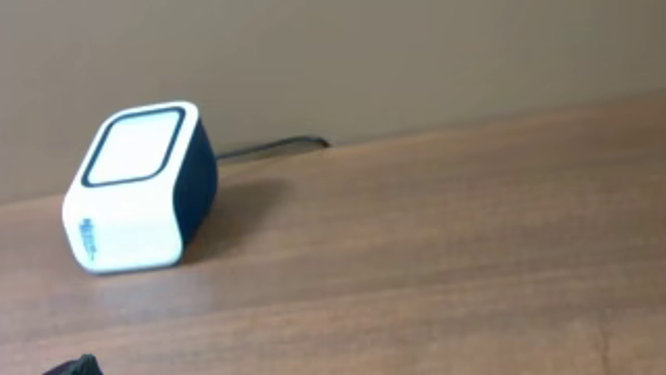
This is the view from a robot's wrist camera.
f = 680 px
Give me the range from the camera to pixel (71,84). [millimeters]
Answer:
662 mm
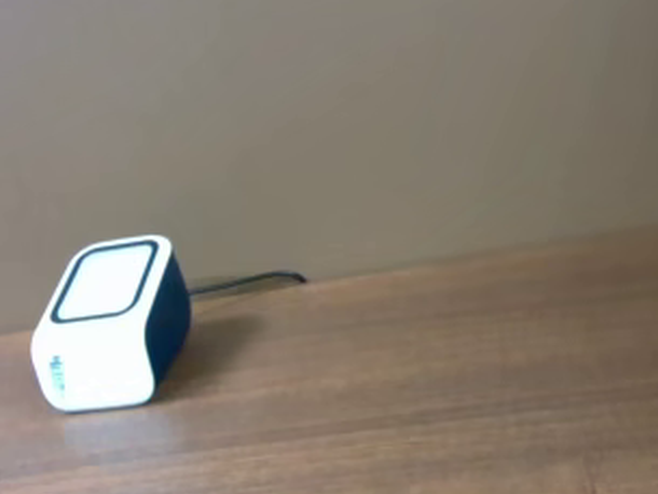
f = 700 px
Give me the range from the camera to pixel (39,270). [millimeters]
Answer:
686 mm
